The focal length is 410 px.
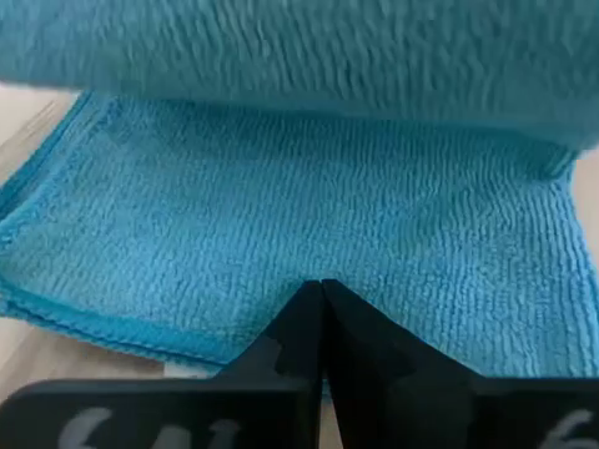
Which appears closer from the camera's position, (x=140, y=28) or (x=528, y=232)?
(x=140, y=28)

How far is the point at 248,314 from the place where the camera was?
102 mm

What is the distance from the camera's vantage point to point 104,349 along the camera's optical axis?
0.097 m

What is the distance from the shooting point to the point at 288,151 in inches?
5.18

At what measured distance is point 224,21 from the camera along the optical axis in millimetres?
89

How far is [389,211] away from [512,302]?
0.040 metres

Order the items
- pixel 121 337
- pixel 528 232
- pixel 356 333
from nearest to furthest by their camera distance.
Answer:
pixel 356 333, pixel 121 337, pixel 528 232

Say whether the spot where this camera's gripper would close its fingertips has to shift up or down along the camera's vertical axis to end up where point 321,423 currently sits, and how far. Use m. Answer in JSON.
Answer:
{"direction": "down", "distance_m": 0.027}

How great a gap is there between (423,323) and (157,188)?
8.4cm

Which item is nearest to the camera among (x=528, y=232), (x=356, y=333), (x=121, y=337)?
(x=356, y=333)

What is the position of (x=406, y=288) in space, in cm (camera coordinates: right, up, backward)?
(2.8, -1.7, -10.8)

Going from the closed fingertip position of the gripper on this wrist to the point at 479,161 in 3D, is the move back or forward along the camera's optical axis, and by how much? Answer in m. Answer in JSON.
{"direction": "forward", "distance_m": 0.021}

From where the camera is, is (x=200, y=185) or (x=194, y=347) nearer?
(x=194, y=347)

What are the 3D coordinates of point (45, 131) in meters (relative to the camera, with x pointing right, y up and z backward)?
(-0.084, 0.031, -0.129)

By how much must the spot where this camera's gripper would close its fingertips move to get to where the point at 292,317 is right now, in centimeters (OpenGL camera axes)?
(-0.6, 0.2, 2.9)

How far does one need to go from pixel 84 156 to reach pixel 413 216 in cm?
10.3

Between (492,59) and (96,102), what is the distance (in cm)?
12.1

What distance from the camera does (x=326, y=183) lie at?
0.413 feet

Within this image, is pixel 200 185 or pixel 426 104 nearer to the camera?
pixel 426 104

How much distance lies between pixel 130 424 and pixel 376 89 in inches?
3.42

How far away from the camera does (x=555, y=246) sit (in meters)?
0.114

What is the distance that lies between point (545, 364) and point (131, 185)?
0.399 ft

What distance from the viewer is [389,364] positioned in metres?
0.062

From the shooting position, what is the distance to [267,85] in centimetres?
10.0

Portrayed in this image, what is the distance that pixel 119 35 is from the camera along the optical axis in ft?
0.307

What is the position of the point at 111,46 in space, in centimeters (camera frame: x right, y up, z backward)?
(-4.6, 4.3, -9.6)

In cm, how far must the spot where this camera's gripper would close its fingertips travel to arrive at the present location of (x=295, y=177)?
3.9
